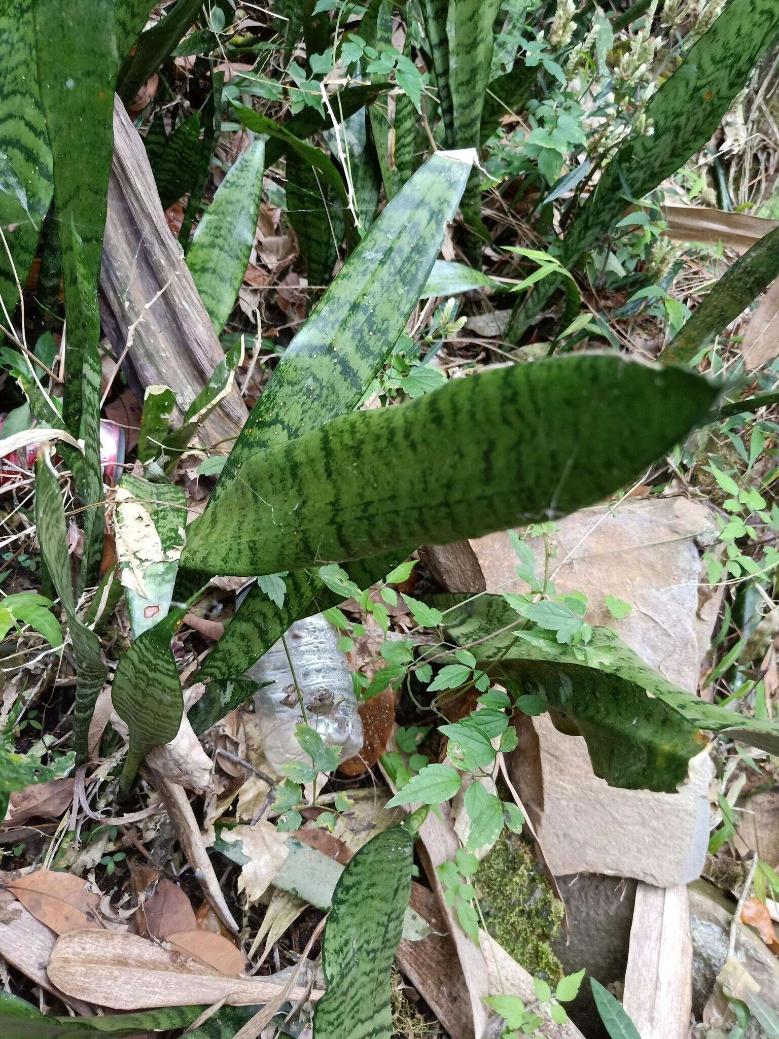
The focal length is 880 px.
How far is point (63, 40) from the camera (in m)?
0.431
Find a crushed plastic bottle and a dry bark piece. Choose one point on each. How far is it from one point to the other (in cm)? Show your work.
Crushed plastic bottle: at (315, 692), depth: about 67.4 cm
Dry bark piece: at (156, 294), depth: about 64.5 cm
Gap in the image plane: about 31.9 cm
Depth gap = 67.4 - 64.5 = 2.9 cm
Distance = sqrt(gap in the image plane^2 + depth gap^2) = sqrt(31.9^2 + 2.9^2) = 32.0 cm
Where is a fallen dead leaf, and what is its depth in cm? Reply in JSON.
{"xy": [147, 975], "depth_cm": 51.5}
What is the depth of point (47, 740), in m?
0.575
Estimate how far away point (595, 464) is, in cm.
26.7
